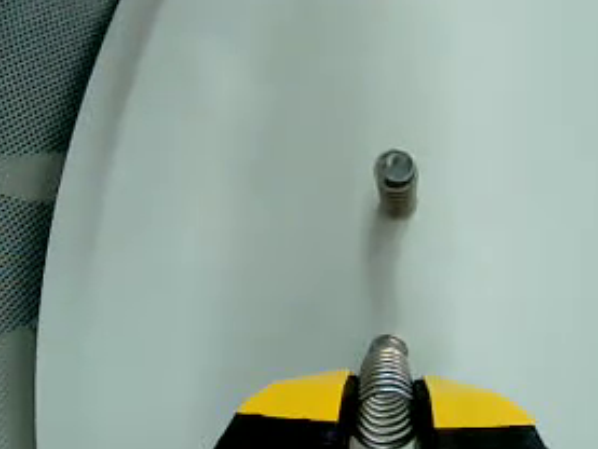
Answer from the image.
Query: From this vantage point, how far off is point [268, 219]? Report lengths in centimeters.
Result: Looks like 22.1 cm.
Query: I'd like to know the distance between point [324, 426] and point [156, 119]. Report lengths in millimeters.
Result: 204 mm
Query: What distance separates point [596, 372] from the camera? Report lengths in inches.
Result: Approximately 6.9 in.
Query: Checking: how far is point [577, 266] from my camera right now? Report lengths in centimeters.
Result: It's roughly 18.6 cm from the lens.
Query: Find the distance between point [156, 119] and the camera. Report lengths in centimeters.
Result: Estimated at 24.4 cm.
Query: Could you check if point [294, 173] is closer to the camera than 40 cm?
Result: Yes
